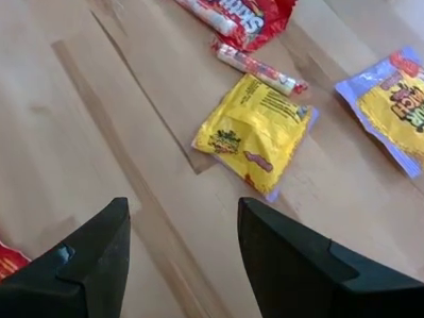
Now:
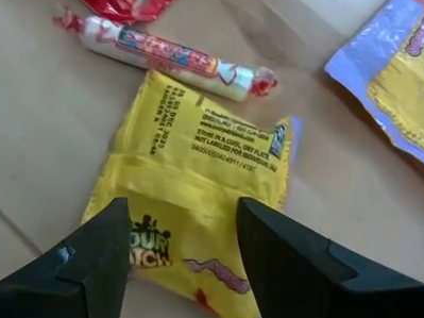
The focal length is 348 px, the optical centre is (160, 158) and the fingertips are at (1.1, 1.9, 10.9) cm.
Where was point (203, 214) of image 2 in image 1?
[259, 130]
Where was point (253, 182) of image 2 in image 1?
[286, 124]
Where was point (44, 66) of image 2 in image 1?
[197, 62]
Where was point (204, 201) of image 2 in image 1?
[261, 126]
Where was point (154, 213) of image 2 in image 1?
[235, 129]
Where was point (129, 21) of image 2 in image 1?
[240, 49]
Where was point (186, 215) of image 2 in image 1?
[251, 129]
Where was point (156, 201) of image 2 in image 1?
[238, 121]
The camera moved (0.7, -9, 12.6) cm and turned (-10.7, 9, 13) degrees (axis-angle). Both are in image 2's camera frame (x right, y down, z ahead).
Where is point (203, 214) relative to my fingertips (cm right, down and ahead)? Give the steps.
Same point in image 1: (259, 130)
Lens distortion: small
Corrected for the turn = (259, 130) rotated by (10.7, -9, -13) degrees = (189, 49)
Shift in y = 49 - 214 = -165 px
Pixels from centre = 49 - 158 = -109 px
Depth = (focal length * move down - pixels from centre * move ahead) / shift = (348 * (-9) - (-109) * 12.6) / (-165) = (-3132 - (-1373.4)) / (-165) = -1758.6 / (-165) = 10.7 cm
Right of the camera = (x - centre x) * depth / focal length = (203 - 160) * 10.7 / 348 = 1.3 cm
Down from the camera = (y - centre y) * depth / focal length = (214 - 158) * 10.7 / 348 = 1.7 cm
From the fingertips = (right, down, depth) - fingertips = (1.3, 1.7, 10.7) - (1.1, 1.9, 10.9) = (0.2, -0.2, -0.2) cm
Between the fingers? yes
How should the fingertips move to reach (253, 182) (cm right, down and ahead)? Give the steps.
Same point in image 1: (286, 124)
Lens distortion: small
Corrected for the turn = (286, 124) rotated by (10.7, -9, -13) degrees = (213, 38)
Shift in y = 38 - 182 = -144 px
Pixels from centre = 38 - 158 = -120 px
Depth = (focal length * move down - pixels from centre * move ahead) / shift = (348 * (-9) - (-120) * 12.6) / (-144) = (-3132 - (-1512)) / (-144) = -1620 / (-144) = 11.2 cm
Right of the camera = (x - centre x) * depth / focal length = (253 - 160) * 11.2 / 348 = 3.0 cm
Down from the camera = (y - centre y) * depth / focal length = (182 - 158) * 11.2 / 348 = 0.8 cm
From the fingertips = (right, down, depth) - fingertips = (3.0, 0.8, 11.2) - (1.1, 1.9, 10.9) = (1.9, -1.1, 0.3) cm
Between the fingers? maybe
